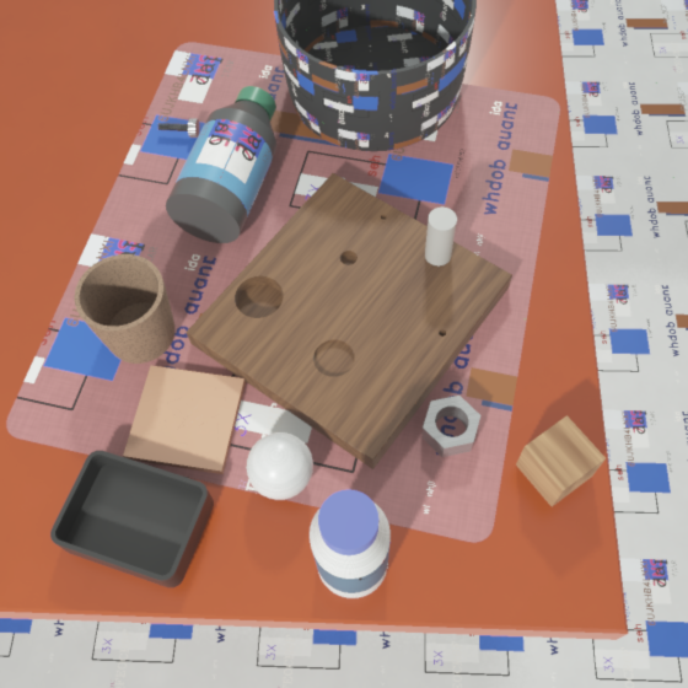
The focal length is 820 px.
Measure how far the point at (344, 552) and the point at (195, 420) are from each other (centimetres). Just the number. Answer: 16
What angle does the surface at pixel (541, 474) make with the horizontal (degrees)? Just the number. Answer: 89
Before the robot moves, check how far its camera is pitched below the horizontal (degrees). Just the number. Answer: 63
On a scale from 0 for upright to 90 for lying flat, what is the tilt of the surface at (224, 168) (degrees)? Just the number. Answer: 68
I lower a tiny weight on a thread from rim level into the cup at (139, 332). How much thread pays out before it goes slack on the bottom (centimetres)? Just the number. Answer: 5
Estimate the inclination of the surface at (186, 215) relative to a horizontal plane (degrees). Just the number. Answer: 90
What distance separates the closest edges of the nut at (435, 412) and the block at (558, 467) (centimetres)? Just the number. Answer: 3
